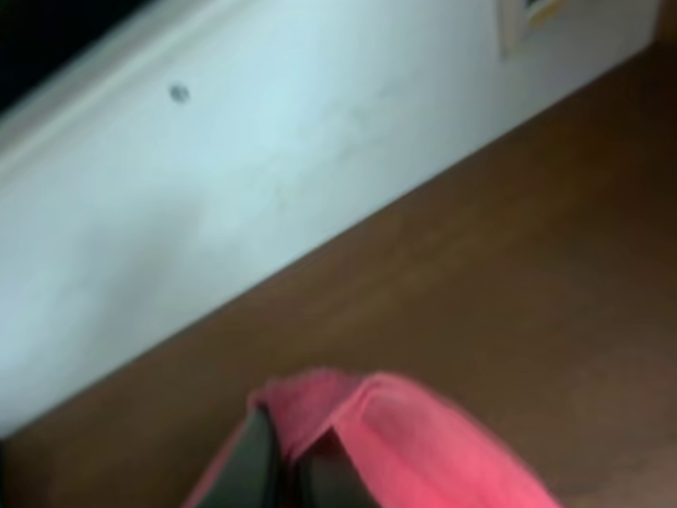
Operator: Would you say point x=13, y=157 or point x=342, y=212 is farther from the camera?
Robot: Point x=342, y=212 lies farther out.
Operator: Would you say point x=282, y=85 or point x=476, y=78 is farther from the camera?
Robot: Point x=476, y=78 lies farther out.
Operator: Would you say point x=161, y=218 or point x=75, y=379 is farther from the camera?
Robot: Point x=75, y=379 lies farther out.
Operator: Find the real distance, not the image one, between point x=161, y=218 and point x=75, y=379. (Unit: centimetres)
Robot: Just about 36.8 centimetres.
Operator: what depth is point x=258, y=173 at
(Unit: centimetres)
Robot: Maybe 55.7 centimetres.
